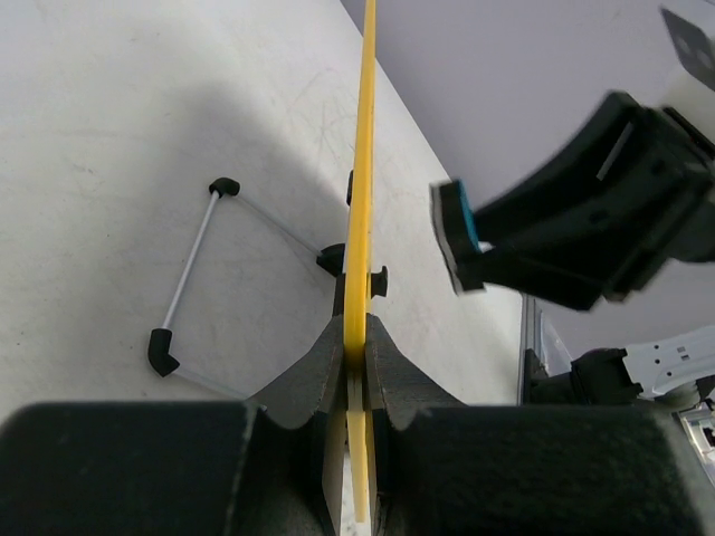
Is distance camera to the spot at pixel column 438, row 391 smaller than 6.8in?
Yep.
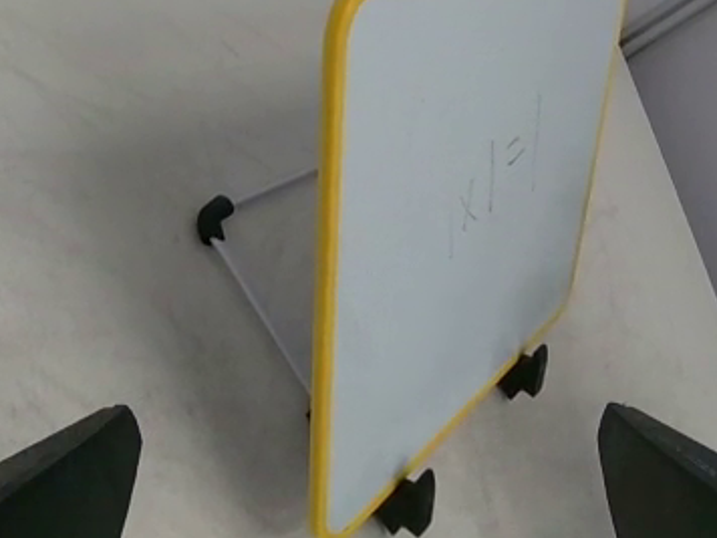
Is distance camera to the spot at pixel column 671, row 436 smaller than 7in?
Yep.
